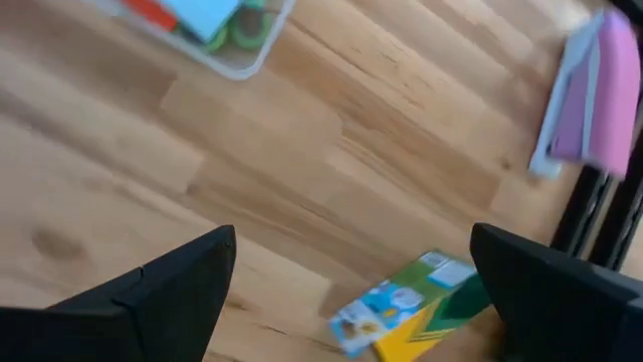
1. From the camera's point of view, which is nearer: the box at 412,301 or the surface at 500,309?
The surface at 500,309.
